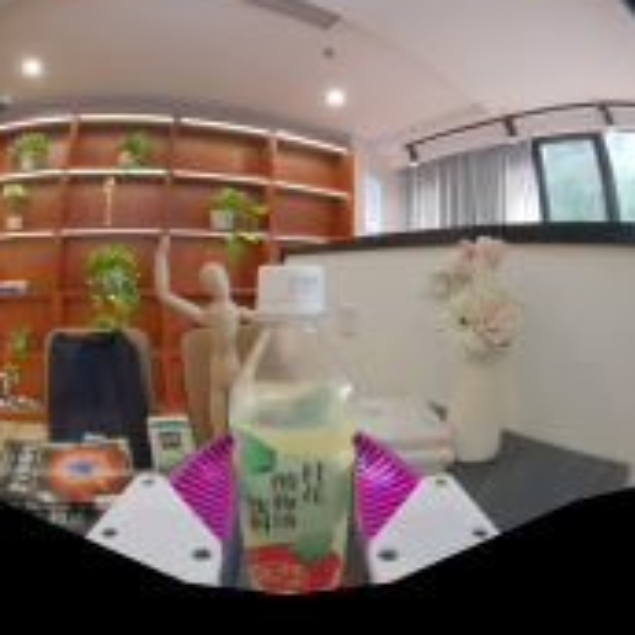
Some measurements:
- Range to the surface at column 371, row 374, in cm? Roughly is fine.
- approximately 96 centimeters
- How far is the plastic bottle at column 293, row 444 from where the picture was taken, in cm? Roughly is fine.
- approximately 10 centimeters
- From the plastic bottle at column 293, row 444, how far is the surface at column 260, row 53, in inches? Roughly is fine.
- approximately 85 inches
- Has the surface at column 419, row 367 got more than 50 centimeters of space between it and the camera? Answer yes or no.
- yes
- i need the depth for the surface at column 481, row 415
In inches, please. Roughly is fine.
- approximately 19 inches
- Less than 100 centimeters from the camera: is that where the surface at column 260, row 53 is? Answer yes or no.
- no
